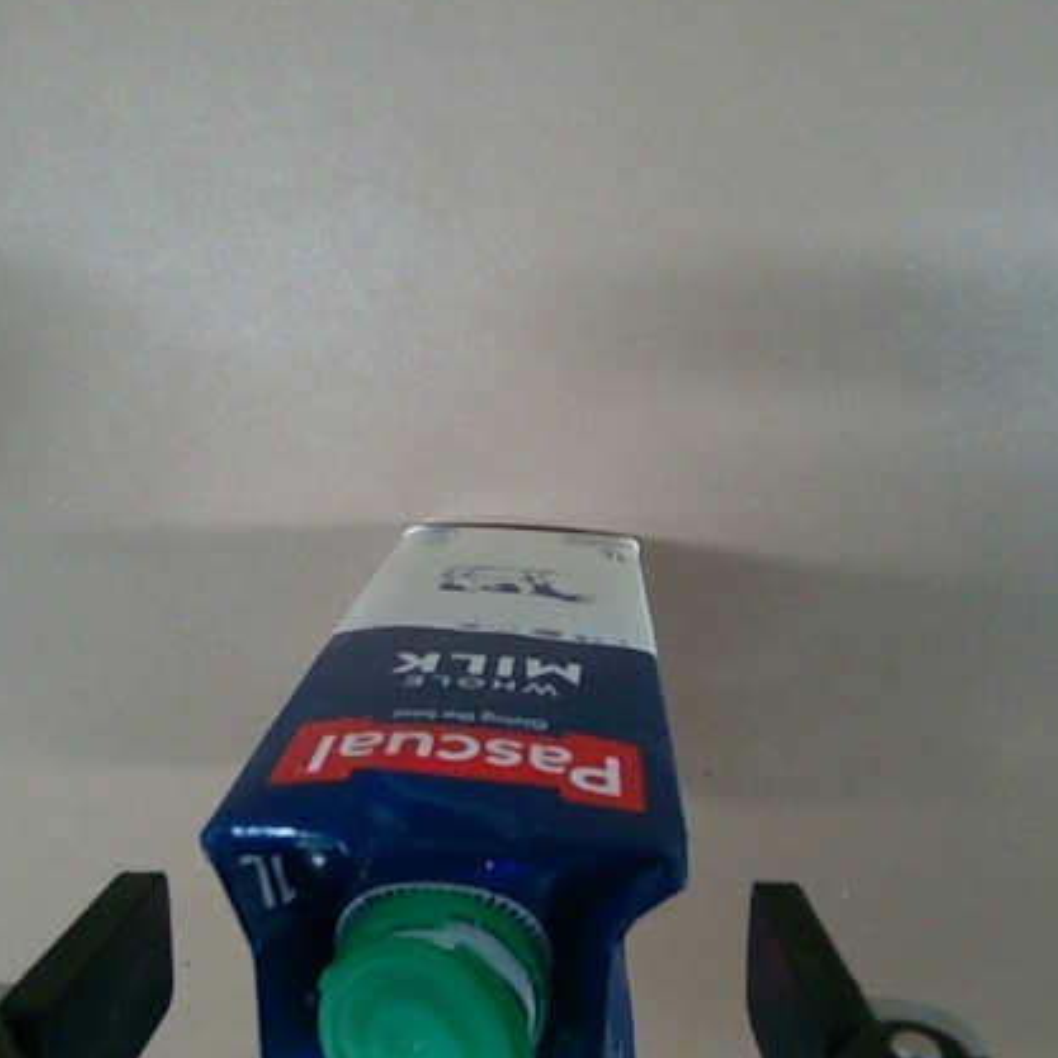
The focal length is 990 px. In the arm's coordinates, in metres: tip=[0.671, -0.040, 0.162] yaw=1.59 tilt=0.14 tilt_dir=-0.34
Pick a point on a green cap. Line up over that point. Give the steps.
Green cap: pixel (432, 1008)
Going straight down, the gripper lands at: (461, 935)
Error right in the image: about 0.001 m
Error up in the image: about 0.016 m, ignoring height (the point only appears below the landing spot because of the viewpoint)
Image right, in the arm's axes = (cos(yaw), sin(yaw)) = (cos(1.59), sin(1.59)) = (-0.019, 1.000)
Image up, in the arm's axes = (-sin(yaw), cos(yaw)) = (-1.000, -0.019)
Move = error right * image right + error up * image up = 0.001 * (-0.019, 1.000) + 0.016 * (-1.000, -0.019) = (-0.016, 0.001) m
Target = tip + move = (0.671, -0.040) + (-0.016, 0.001) = (0.655, -0.039) m
Length of the move = sqrt((-0.016)^2 + 0.001^2) = 0.016 m
Already lined up (within 0.02 m)? 0.016 < 0.02, so yes
